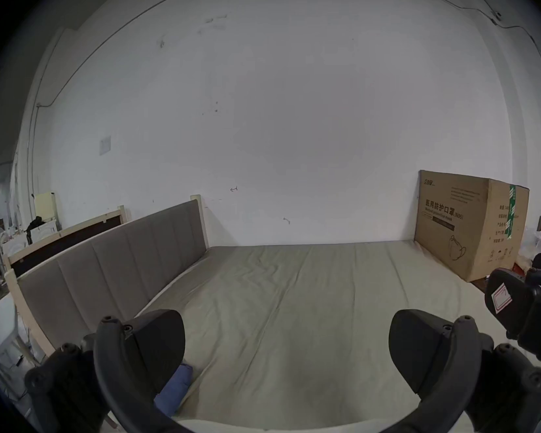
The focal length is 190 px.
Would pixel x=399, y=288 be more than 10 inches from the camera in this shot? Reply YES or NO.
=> YES
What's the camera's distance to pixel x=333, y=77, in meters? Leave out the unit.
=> 0.894
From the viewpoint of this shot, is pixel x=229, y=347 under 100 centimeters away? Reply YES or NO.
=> YES
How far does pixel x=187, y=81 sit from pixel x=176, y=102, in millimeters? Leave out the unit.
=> 177
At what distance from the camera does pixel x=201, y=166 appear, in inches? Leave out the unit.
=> 46.8
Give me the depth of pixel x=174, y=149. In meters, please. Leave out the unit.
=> 1.188
